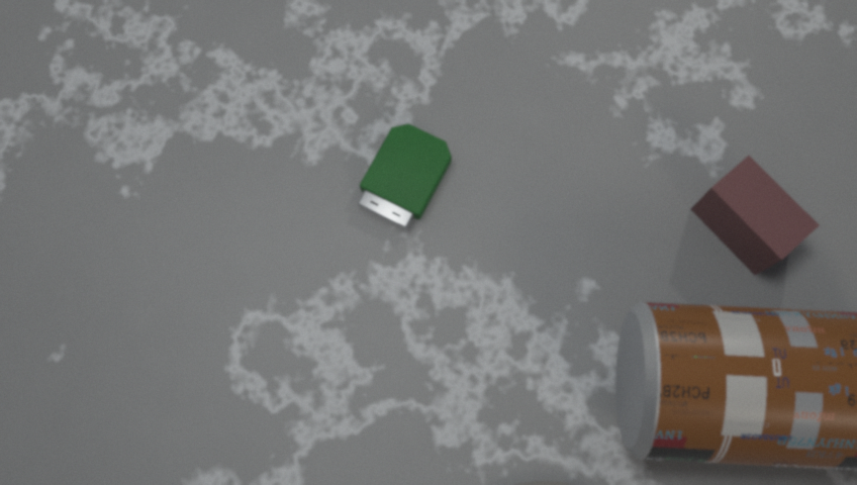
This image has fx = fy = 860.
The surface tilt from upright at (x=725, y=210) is 1 deg.
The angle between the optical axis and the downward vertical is 14 deg.
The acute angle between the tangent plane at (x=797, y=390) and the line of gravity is 82 deg.
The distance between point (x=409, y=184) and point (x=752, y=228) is 6.2 inches.
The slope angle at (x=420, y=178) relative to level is 0 deg.
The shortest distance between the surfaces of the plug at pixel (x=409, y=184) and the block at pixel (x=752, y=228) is 4.7 inches.
